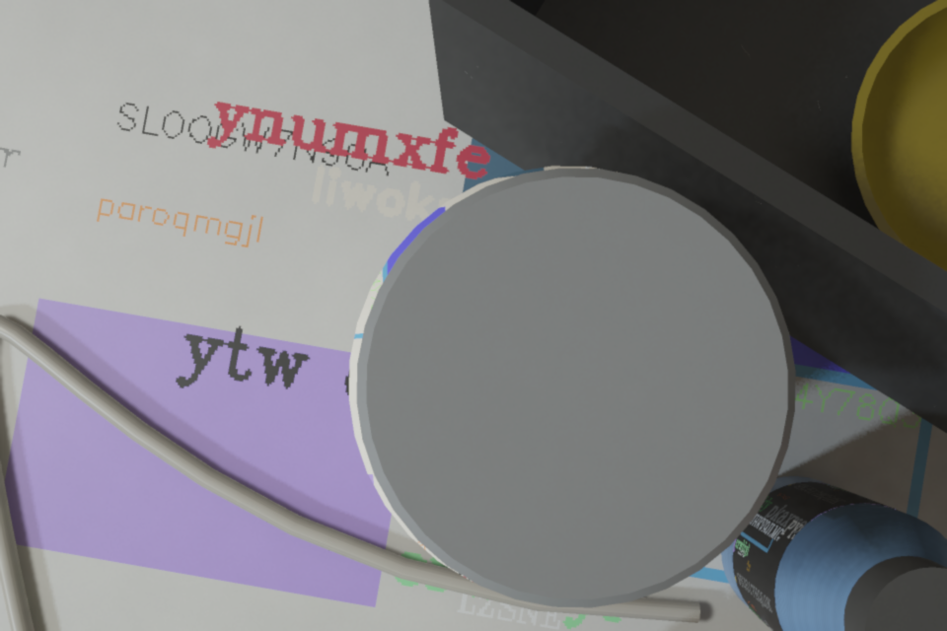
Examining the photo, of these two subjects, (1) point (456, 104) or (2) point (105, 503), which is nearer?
(1) point (456, 104)

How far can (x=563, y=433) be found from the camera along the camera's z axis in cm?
19.0

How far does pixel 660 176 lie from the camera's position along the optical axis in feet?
0.796

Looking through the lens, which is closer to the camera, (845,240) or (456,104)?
(845,240)

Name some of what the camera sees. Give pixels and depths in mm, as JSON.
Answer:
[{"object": "jar", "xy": [572, 386], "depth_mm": 190}]

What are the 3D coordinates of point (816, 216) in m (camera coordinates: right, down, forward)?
(0.069, -0.020, 0.212)

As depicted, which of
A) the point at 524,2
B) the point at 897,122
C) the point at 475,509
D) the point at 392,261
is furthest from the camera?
the point at 897,122

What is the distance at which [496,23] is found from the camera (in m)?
0.213

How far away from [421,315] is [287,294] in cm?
15.0

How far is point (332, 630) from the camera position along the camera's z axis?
12.91 inches

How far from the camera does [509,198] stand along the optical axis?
0.191 metres

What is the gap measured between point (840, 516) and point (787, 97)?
5.42 inches

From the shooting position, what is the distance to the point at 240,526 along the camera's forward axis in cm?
32.9

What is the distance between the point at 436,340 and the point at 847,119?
199mm

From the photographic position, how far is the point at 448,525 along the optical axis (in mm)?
189

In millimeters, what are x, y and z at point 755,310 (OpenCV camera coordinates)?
(51, -1, 190)

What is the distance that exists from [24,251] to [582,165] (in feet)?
0.592

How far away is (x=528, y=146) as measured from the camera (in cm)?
29.6
